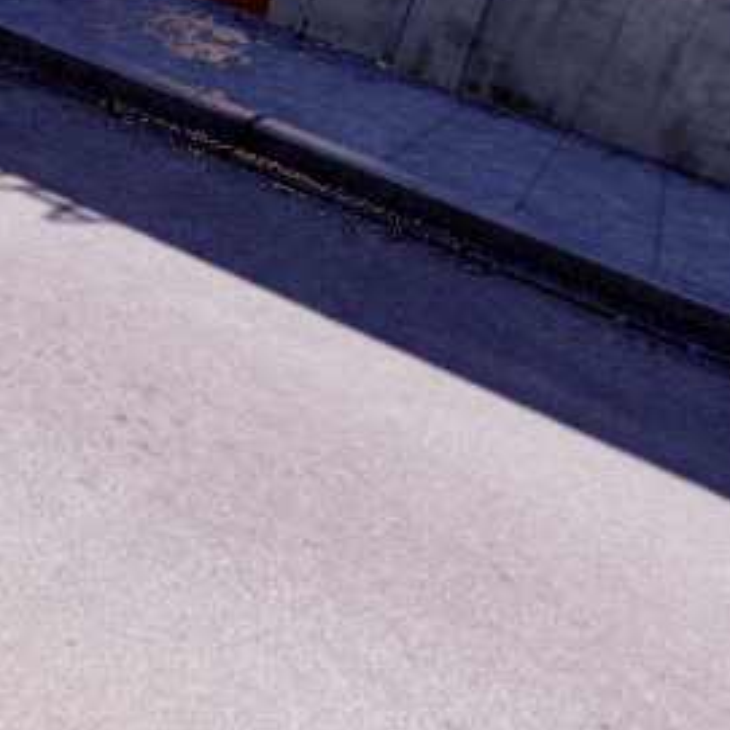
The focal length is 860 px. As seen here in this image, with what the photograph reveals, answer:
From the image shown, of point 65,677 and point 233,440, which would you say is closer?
point 65,677

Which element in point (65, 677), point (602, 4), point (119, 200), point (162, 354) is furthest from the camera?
point (602, 4)

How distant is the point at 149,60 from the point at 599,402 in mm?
5787

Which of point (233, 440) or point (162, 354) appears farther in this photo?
point (162, 354)

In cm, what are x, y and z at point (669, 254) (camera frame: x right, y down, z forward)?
(266, -103, 810)

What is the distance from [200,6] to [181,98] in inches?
180

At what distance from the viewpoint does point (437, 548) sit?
4.15 meters

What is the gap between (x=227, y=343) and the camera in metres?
5.04

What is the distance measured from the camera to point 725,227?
9.46 m

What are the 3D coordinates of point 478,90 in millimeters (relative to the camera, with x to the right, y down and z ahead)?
(1452, -3725, 11621)

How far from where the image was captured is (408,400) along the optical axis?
16.9ft

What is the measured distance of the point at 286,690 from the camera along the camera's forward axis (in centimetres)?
322

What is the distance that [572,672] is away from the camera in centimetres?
379

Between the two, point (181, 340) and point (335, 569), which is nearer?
point (335, 569)

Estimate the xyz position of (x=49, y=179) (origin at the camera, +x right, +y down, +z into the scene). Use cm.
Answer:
(-239, -141, 615)

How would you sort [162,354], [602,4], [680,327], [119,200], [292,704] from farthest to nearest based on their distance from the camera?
[602,4] > [680,327] > [119,200] > [162,354] > [292,704]

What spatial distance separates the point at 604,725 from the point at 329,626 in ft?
3.68

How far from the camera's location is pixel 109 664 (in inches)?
120

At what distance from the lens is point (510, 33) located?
1120 centimetres

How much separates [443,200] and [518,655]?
181 inches

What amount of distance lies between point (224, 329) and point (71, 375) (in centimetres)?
111

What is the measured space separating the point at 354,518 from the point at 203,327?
1.64m

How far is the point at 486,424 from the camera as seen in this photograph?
520 cm
